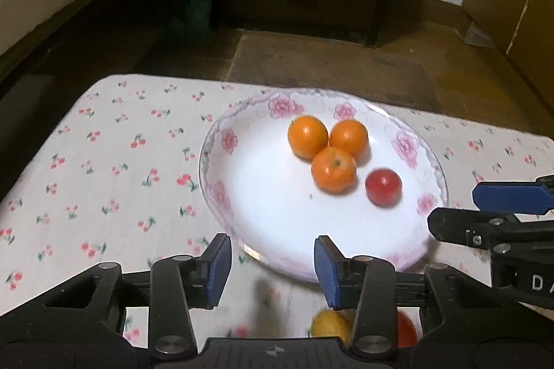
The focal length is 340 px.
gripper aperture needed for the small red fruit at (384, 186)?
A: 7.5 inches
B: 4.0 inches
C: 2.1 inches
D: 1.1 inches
D
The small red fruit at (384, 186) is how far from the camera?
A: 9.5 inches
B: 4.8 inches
A
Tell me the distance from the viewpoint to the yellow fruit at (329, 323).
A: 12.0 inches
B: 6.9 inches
B
